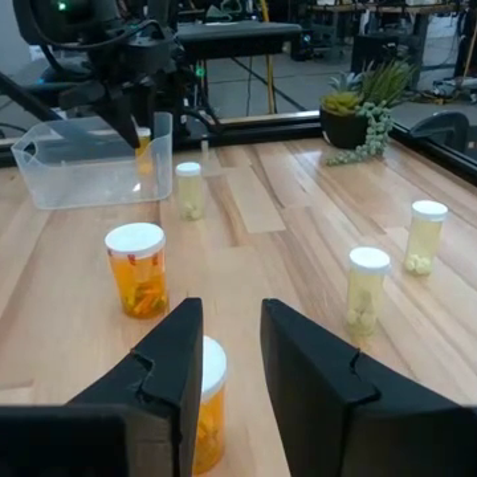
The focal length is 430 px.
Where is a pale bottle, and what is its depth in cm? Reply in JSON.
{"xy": [367, 288], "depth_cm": 29.7}
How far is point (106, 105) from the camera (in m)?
0.529
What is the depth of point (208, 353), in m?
0.217
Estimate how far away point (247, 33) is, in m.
1.078
